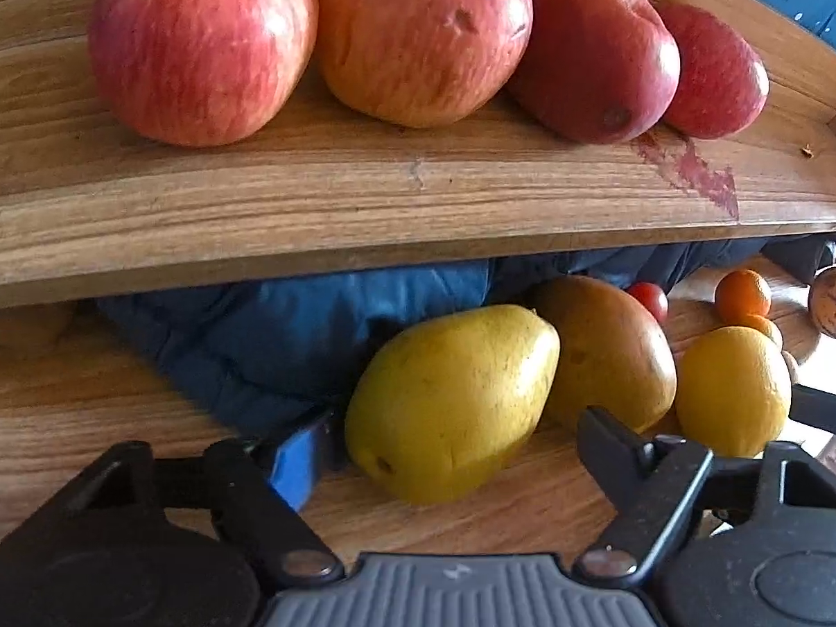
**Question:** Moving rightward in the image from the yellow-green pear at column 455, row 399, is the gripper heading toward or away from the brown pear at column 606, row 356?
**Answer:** toward

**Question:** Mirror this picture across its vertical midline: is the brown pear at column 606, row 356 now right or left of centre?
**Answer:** left

